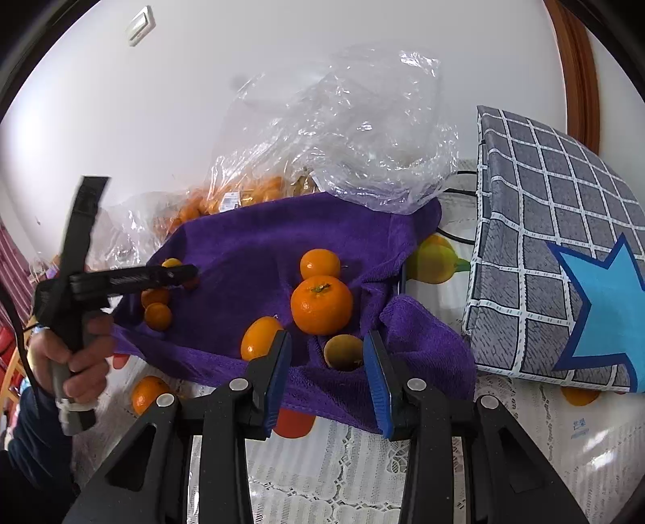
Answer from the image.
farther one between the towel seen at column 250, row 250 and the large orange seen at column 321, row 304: the towel
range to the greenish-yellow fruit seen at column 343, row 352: 6 inches
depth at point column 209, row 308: 9 inches
